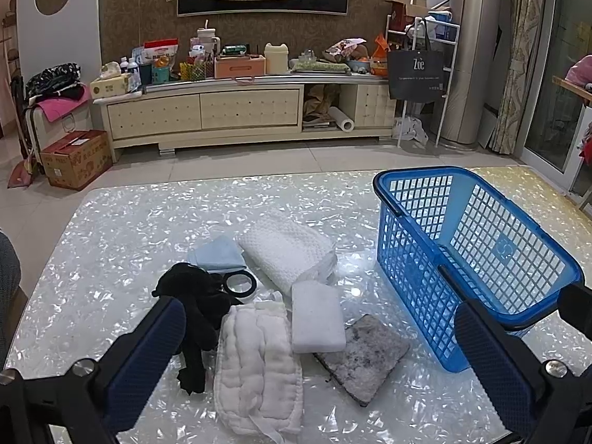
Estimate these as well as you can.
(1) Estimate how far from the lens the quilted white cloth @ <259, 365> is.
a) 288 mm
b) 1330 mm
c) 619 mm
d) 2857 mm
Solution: a)
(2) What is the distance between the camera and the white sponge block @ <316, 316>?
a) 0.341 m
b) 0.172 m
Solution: a)
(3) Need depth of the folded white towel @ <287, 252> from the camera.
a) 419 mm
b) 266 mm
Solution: a)
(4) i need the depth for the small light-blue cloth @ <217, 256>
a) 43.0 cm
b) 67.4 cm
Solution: a)
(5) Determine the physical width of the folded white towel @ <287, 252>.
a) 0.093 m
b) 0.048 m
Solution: a)
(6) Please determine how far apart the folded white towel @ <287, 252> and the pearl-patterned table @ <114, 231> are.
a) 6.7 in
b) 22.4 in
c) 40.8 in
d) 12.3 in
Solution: d)
